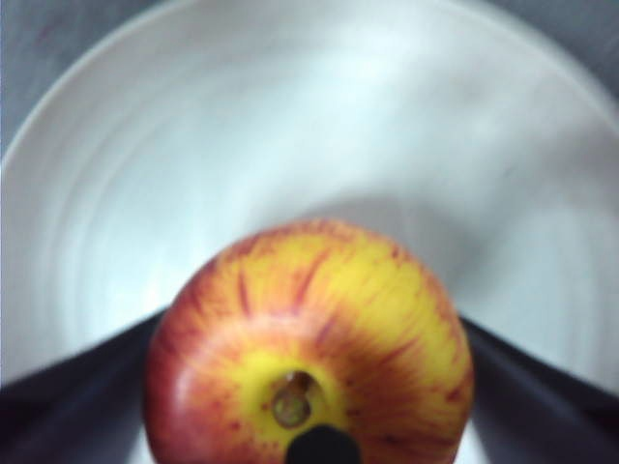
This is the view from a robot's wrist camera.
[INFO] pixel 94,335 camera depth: 15.1 cm
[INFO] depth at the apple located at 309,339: 7.5 cm
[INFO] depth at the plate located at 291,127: 14.0 cm
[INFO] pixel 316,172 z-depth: 14.1 cm
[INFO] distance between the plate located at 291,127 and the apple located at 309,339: 8.3 cm
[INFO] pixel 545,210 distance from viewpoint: 13.6 cm
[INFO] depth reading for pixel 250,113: 14.0 cm
